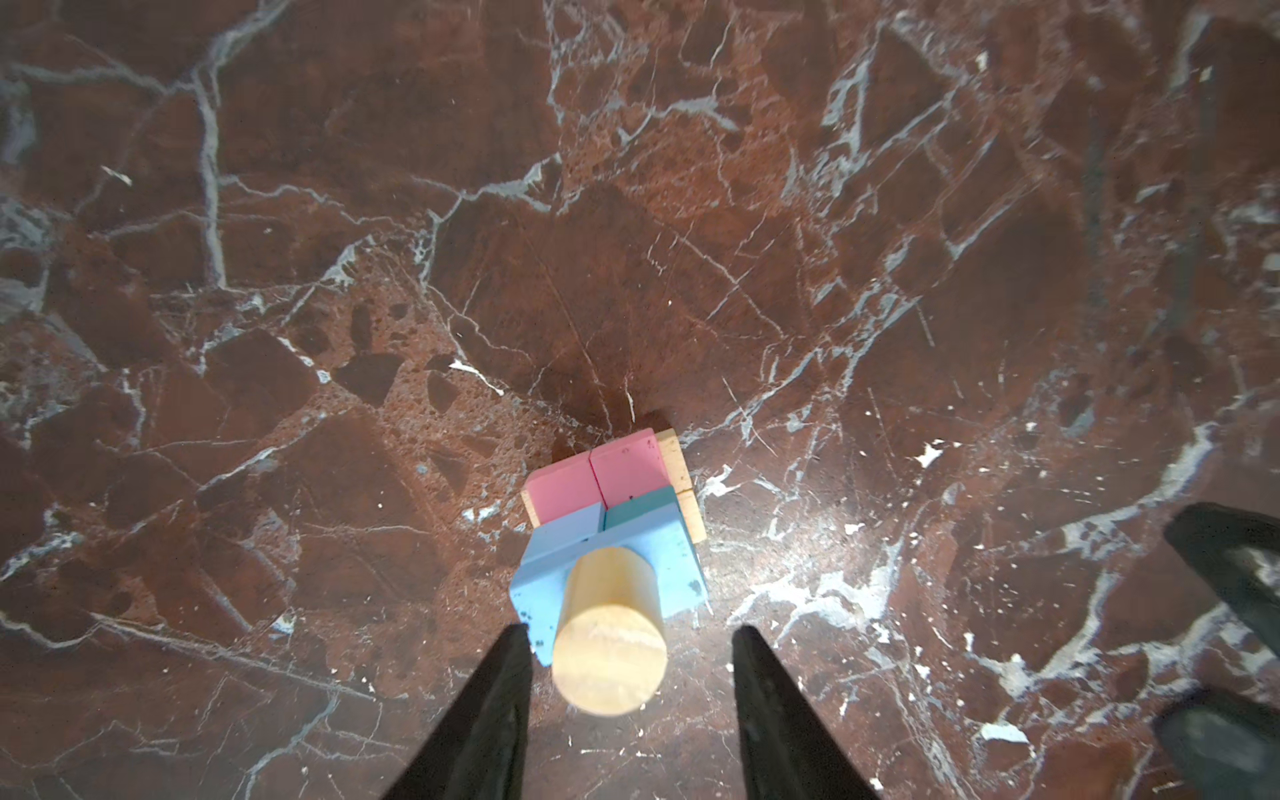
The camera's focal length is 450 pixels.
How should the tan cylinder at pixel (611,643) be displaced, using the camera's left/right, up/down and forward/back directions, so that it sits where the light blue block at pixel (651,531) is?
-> 0.4 inches to the right, then 0.7 inches up, then 1.2 inches forward
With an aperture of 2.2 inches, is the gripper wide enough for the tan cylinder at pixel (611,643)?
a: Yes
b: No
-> a
